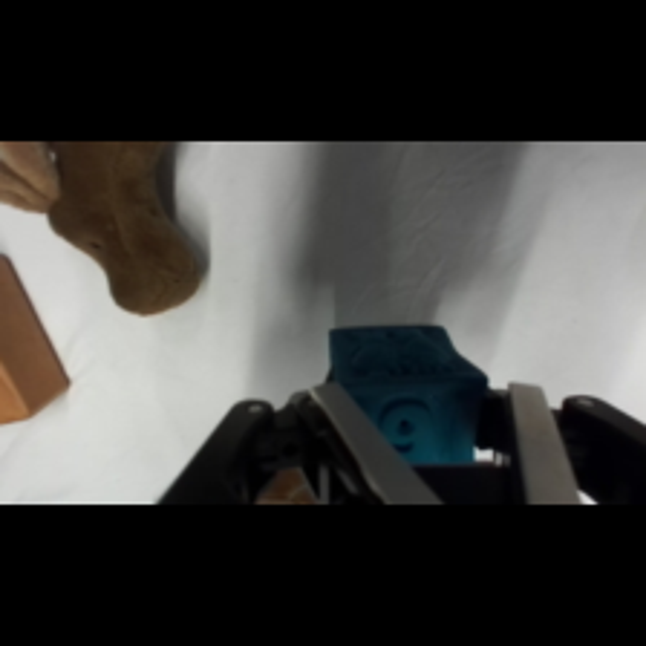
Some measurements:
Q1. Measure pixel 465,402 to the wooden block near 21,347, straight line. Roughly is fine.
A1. About 23 cm apart.

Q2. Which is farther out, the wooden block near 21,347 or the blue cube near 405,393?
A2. The wooden block is more distant.

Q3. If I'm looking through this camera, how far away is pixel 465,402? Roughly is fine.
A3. Around 12 cm.

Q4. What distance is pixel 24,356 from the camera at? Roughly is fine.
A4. The depth is 20 cm.

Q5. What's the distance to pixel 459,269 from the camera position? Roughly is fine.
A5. The depth is 20 cm.

